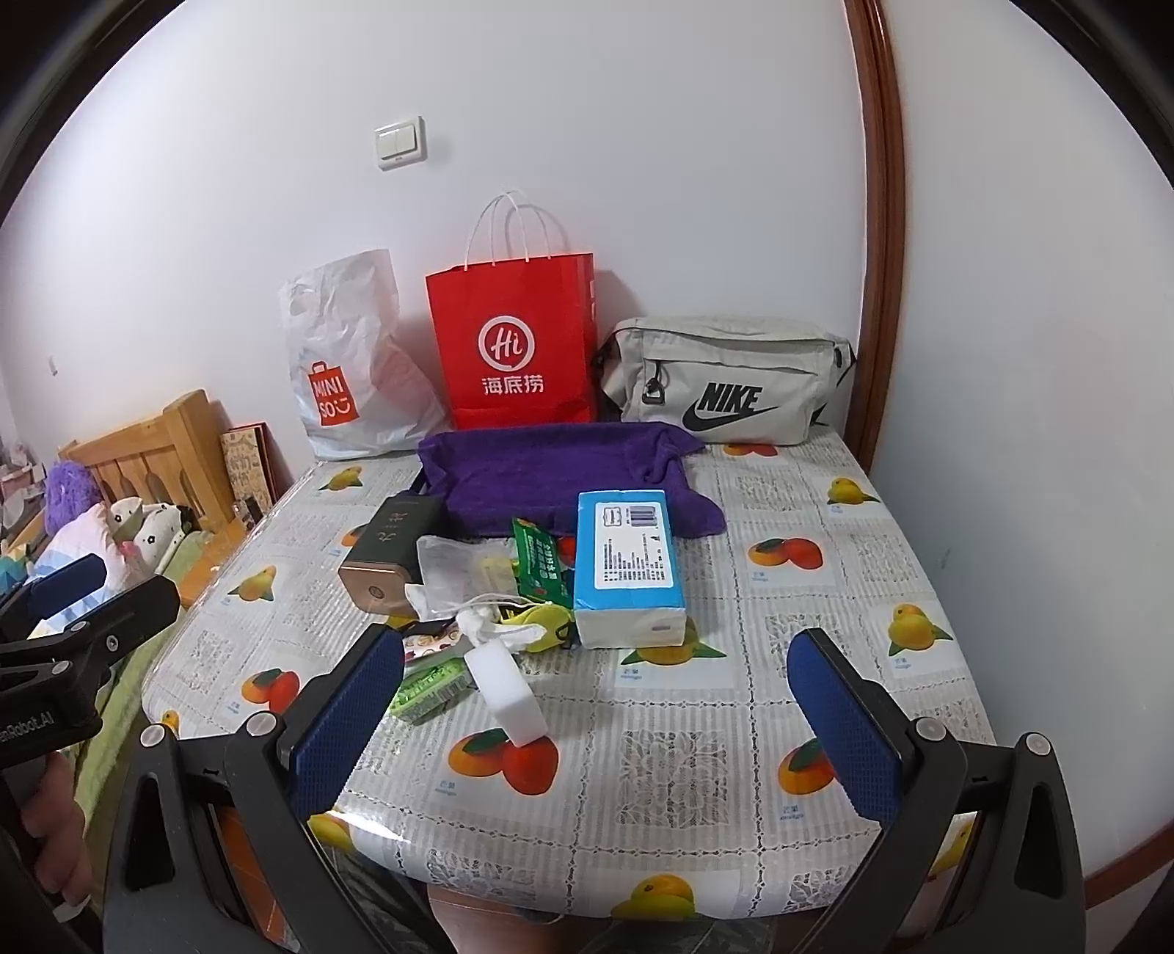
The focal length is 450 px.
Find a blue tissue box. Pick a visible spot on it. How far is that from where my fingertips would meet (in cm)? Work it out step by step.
Where the fingertips would meet: pixel (600, 624), depth ≈ 12.9 cm
Blue tissue box: pixel (629, 601), depth ≈ 34.7 cm
Forward = object depth - fingertip depth = 34.7 - 12.9 = 21.8 cm
Right of the fingertips ≈ 2.5 cm
Down from the fingertips ≈ 4.3 cm
Straight-line distance = √(forward² + right² + down²) = √(21.8² + 2.5² + 4.3²) = 22.4 cm
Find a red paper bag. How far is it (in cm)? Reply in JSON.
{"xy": [515, 323], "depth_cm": 60.0}
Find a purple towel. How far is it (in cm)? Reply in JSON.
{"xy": [491, 478], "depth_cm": 60.1}
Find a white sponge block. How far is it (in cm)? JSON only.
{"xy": [499, 680], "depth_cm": 26.3}
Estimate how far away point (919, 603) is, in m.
0.377
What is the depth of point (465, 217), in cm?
61.7
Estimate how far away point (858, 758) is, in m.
0.067
